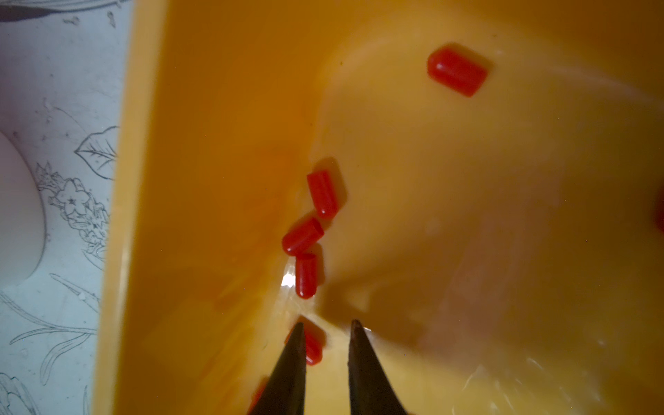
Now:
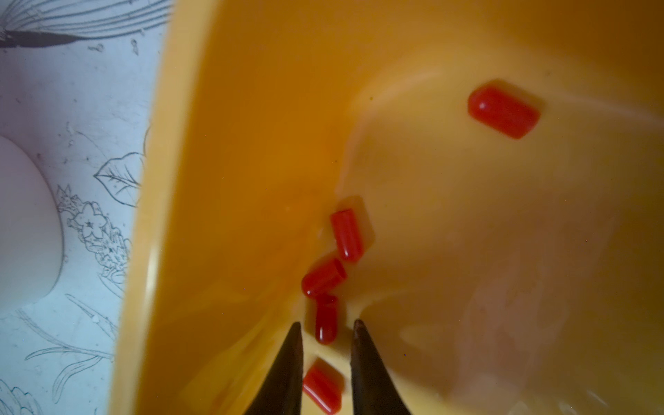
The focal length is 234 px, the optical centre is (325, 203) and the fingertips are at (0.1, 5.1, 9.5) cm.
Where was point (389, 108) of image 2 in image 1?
[358, 71]
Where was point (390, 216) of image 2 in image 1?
[362, 176]
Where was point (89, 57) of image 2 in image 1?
[64, 31]
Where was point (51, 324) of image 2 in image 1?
[35, 306]
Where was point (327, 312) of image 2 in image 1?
[307, 268]
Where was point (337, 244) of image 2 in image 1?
[314, 203]
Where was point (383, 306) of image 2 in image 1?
[358, 263]
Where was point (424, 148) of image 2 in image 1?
[390, 109]
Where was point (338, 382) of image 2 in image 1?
[319, 337]
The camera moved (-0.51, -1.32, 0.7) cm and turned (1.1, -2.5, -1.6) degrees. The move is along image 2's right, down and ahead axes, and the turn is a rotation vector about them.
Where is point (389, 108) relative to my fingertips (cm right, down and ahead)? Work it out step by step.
Match in image 1: (358, 71)
Lens distortion: small, but non-square pixels can throw off triangulation
Depth by eye: about 8.3 cm
Right of the camera: about 2.3 cm
Down from the camera: about -3.2 cm
From the fingertips = (right, down, depth) - fingertips = (2.3, -3.2, 8.3) - (0.1, 5.1, 9.5) = (2.2, -8.3, -1.2) cm
Between the fingers? no
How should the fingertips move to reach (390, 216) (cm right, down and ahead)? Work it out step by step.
Match in image 1: (362, 176)
Lens distortion: small
Corrected for the turn = (362, 176) rotated by (-1.1, 2.5, 1.6) degrees = (373, 182)
Parallax in y = 182 - 216 = -34 px
Pixels from centre = 182 - 203 = -21 px
Depth = (focal length * move down - pixels from centre * move ahead) / parallax = (234 * (-1.32) - (-21) * 0.7) / (-34) = (-308.88 - (-14.7)) / (-34) = -294.18 / (-34) = 8.7 cm
Right of the camera = (x - centre x) * depth / focal length = (390 - 325) * 8.7 / 234 = 2.4 cm
Down from the camera = (y - centre y) * depth / focal length = (216 - 203) * 8.7 / 234 = 0.5 cm
From the fingertips = (right, down, depth) - fingertips = (2.4, 0.5, 8.7) - (0.1, 5.1, 9.5) = (2.3, -4.6, -0.8) cm
Between the fingers? no
